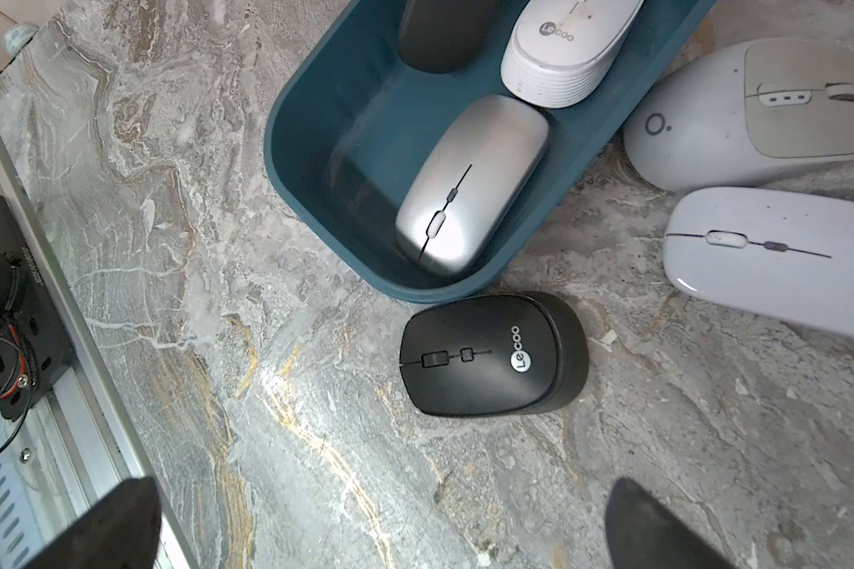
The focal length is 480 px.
depth to the black mouse near (491, 353): 24.3 cm
the grey mouse near (487, 152) tip-to-tip length: 10.8 cm
the black mouse near (491, 353) → the white mouse near (833, 264) length: 15.3 cm
